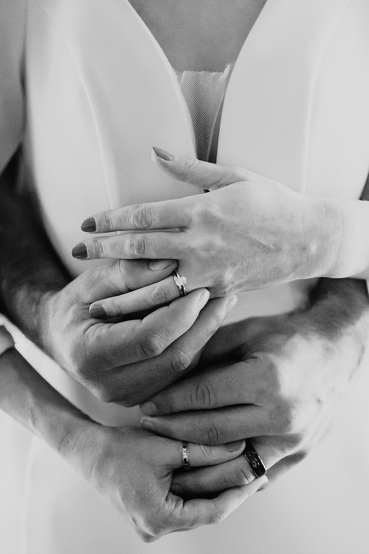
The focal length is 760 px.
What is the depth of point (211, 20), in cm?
48.4
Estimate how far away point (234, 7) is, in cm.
48.4
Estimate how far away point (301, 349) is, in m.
0.465
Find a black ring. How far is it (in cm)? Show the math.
Position in the image: (254, 459)
Endpoints: (246, 439), (261, 476)
Size in the image = sqrt((261 - 246)^2 + (476 - 439)^2) = 40 px
Actual size: about 2.4 cm
Distance = focal length * actual size / size in the image = 760 * 2.4 / 40 = 45.6 cm
